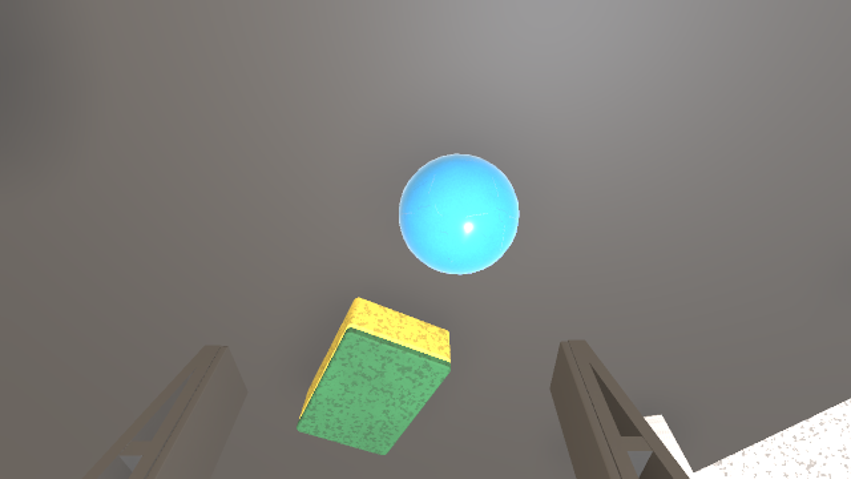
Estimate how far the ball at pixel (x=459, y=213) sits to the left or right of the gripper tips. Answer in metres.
right 0.021 m
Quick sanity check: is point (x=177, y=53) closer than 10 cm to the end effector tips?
no
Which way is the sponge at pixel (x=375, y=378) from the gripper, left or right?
left
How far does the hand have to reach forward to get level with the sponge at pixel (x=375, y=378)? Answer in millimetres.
around 93 mm
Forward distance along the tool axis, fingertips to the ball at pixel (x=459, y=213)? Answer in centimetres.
around 7.7 cm
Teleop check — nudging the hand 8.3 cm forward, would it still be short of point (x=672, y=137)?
yes
